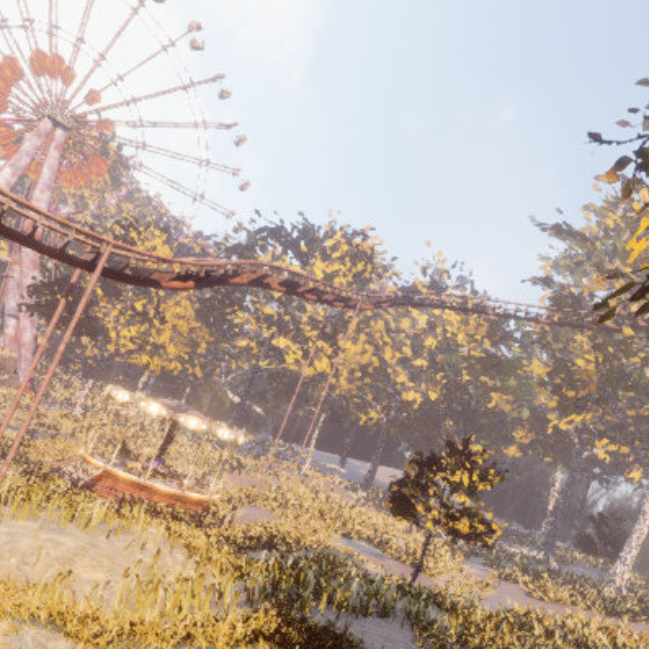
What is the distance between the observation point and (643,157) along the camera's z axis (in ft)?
23.4

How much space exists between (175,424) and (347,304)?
15.2 meters

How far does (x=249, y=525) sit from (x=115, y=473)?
714 centimetres

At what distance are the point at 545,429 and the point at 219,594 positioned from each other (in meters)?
60.2

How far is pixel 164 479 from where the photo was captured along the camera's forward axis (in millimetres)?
28446

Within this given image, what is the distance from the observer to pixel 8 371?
55303mm

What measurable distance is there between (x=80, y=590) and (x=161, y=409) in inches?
516

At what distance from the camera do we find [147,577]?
50.7 ft

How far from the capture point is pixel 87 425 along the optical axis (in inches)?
1871

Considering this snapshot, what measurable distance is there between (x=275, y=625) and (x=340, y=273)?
52.0 meters

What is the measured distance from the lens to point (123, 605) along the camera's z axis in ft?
33.9

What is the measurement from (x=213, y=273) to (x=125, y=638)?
47.6 ft

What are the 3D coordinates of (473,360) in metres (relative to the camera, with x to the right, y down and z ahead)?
(15.88, 4.08, 54.18)

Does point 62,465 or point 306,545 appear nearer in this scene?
point 306,545

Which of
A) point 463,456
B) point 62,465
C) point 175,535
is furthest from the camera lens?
point 62,465

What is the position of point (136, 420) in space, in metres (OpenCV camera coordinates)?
(-25.74, 13.87, 73.45)

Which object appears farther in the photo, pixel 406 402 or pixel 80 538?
pixel 406 402

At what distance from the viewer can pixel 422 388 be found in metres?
71.9

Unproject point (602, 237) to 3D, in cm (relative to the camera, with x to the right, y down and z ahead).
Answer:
(2896, -867, 5370)

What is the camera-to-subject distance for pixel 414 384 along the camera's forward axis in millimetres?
76303

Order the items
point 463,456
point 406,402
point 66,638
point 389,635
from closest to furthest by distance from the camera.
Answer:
point 66,638
point 389,635
point 463,456
point 406,402

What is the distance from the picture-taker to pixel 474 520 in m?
22.6

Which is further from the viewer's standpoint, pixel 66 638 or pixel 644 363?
pixel 644 363
